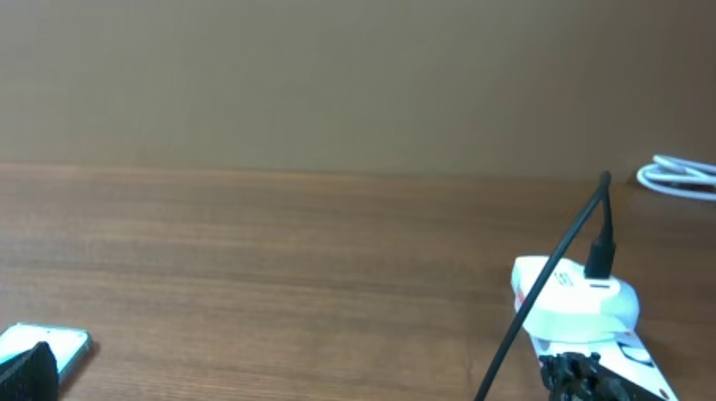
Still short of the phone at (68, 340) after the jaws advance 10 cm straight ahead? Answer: yes
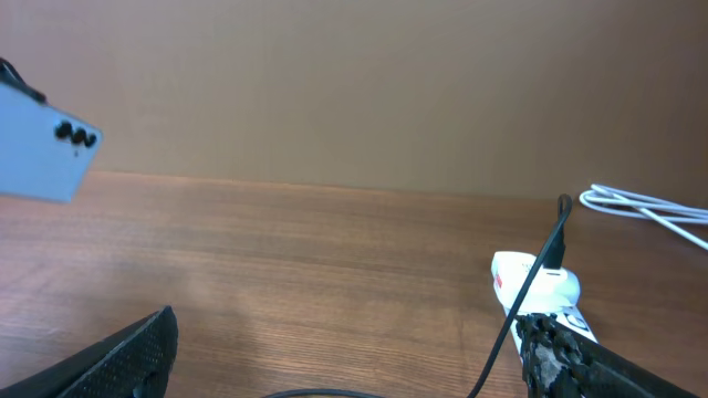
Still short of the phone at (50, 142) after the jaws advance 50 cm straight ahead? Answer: no
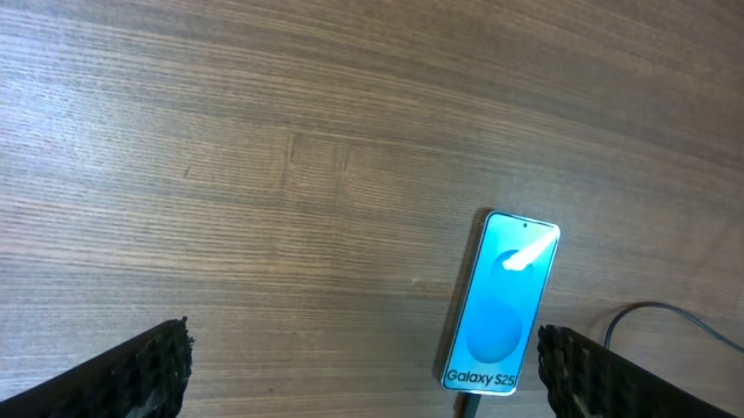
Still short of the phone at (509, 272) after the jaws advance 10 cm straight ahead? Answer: yes
